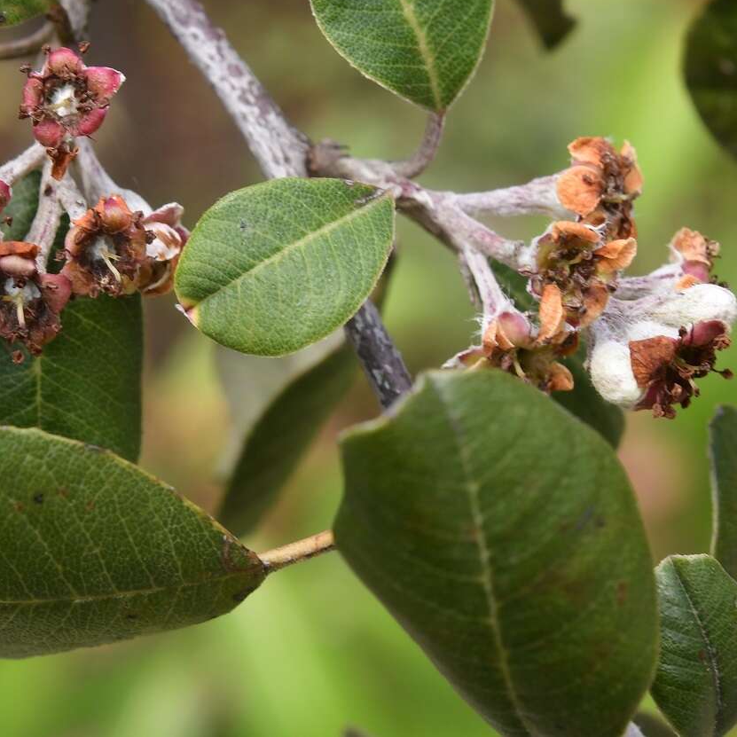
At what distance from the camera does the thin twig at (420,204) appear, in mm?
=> About 176 millimeters.
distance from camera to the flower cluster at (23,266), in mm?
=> About 169 millimeters.
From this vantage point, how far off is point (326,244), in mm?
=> About 165 millimeters.
